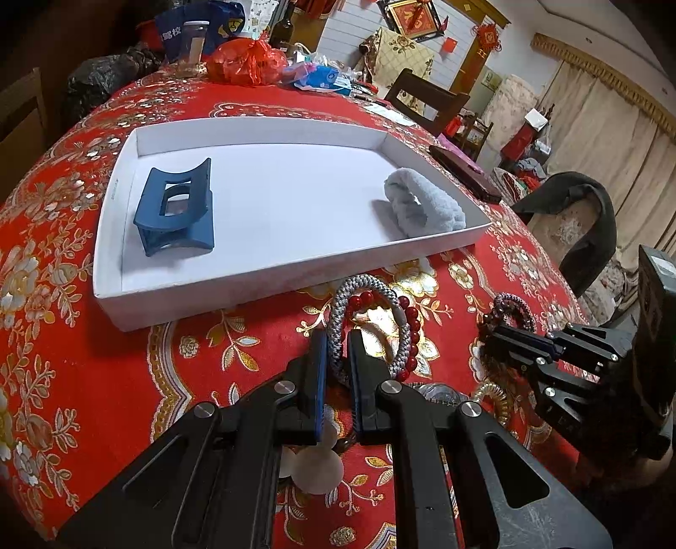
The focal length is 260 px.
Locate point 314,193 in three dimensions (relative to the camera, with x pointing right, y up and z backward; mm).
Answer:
(-18, 74, -224)

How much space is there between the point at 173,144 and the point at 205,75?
1.790 feet

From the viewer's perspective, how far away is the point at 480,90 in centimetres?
245.5

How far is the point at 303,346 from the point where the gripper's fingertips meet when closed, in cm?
1.6

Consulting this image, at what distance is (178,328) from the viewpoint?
0.378ft

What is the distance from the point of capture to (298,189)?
0.220 metres

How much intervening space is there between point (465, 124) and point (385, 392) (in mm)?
3584

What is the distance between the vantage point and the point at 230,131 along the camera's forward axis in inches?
9.23

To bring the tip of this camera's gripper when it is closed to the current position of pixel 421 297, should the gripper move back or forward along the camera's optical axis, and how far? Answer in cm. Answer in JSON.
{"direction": "forward", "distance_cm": 5.4}

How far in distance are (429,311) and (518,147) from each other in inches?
141.56

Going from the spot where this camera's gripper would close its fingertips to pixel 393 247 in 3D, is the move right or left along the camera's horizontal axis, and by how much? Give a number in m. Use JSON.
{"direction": "right", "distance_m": 0.038}

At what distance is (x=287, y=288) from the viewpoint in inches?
5.70

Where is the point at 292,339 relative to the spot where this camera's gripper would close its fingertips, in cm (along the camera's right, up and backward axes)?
(-2.2, 0.1, -0.3)

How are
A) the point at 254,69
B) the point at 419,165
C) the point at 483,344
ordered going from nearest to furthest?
the point at 483,344, the point at 419,165, the point at 254,69

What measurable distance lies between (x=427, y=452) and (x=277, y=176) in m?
0.234

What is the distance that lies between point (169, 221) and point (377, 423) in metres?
0.142

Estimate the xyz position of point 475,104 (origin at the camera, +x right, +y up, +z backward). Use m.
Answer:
(1.953, 2.374, -2.637)

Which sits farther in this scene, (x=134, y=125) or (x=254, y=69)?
(x=254, y=69)

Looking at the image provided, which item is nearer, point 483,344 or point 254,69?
point 483,344

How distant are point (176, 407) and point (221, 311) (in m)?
0.057

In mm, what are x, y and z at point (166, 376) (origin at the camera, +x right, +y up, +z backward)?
(-80, -48, -98)

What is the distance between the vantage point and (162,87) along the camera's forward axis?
378mm

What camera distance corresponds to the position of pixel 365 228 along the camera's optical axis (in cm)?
21.2

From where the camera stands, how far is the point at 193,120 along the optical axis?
0.203m

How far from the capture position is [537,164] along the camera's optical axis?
2.150 m

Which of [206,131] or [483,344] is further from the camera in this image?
[206,131]

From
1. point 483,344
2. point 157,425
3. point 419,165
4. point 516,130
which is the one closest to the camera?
point 157,425
